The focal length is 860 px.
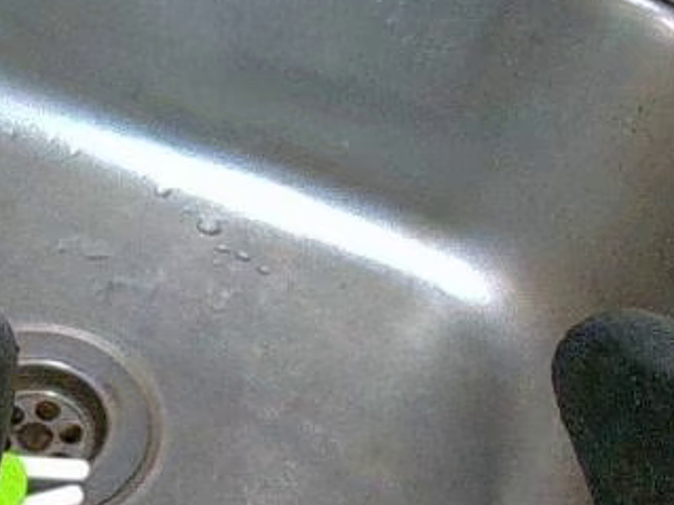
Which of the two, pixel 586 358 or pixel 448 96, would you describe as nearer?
pixel 586 358

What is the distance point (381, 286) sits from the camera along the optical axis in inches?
14.92

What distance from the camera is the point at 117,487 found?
0.281 metres

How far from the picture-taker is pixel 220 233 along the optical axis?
0.376m

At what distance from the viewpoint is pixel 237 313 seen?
35.3 cm

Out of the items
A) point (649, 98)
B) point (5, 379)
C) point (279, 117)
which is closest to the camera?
point (5, 379)

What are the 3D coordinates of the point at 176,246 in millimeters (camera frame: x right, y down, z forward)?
(-71, -3, 366)

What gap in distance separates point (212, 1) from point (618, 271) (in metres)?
0.184

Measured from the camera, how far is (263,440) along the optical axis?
0.315m

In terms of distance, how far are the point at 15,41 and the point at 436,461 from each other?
25.0cm

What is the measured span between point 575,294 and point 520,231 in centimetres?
3.4

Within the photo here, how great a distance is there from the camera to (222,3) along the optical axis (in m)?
0.335

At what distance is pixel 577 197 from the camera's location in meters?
0.335

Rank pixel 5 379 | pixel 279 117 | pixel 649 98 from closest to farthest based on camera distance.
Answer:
pixel 5 379, pixel 649 98, pixel 279 117

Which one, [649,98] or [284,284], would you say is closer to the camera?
[649,98]

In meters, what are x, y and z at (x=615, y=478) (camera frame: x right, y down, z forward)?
(0.028, 0.023, 0.089)

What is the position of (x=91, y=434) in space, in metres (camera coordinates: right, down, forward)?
(-0.088, 0.065, 0.293)

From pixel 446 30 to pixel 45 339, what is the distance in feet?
0.625

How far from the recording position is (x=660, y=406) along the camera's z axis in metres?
0.084

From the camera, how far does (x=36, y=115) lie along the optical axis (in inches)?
14.73

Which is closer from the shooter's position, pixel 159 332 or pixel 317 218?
pixel 159 332

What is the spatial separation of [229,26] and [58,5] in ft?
0.244

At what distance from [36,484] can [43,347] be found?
5.9 centimetres
